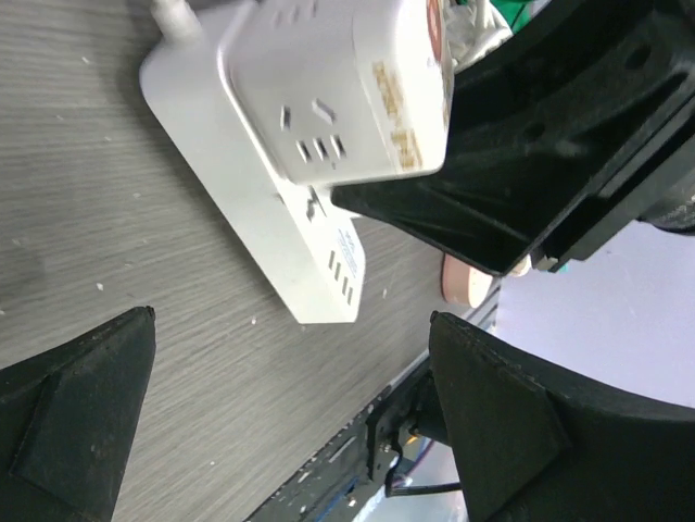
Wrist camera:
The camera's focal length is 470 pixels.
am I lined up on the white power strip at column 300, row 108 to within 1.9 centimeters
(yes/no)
no

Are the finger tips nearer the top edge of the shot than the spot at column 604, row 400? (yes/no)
Yes.

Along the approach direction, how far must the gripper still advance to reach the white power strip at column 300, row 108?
Approx. 0.049 meters.

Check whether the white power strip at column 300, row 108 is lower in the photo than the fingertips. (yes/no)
No.

